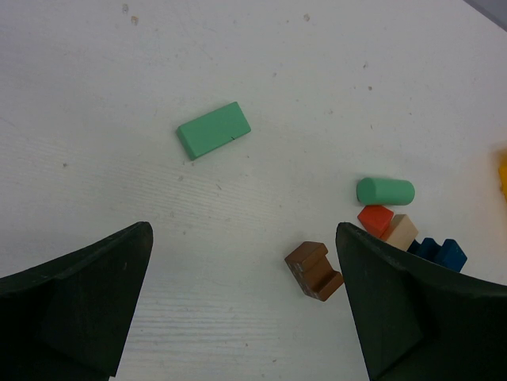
Pick the one closer to the gripper's fingertips: the blue block at (451,257) or the brown notched wooden block at (319,281)?
Answer: brown notched wooden block
Suppose the green block at (210,131) doesn't move. Would the gripper need to move left to come in line with it?
Answer: yes
To reach the blue block at (451,257) in this image, which way should the green block at (210,131) go vertically?
Answer: down
